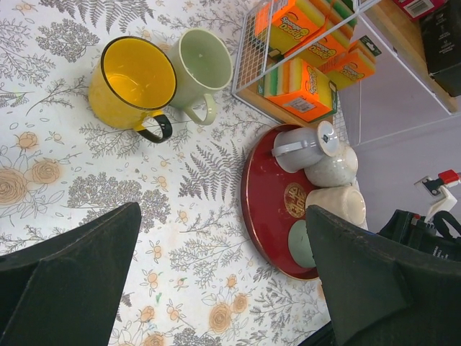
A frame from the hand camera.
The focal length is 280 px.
Which of the red plate at <274, 194> and the yellow mug at <133, 84> is the more distant one from the gripper's fingertips? Answer in JSON.
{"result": "red plate"}
Comparing the pale green ceramic mug at <199, 57> with the white mug at <343, 201>, which one lies farther from the fingertips of the gripper? Answer in JSON.
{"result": "white mug"}
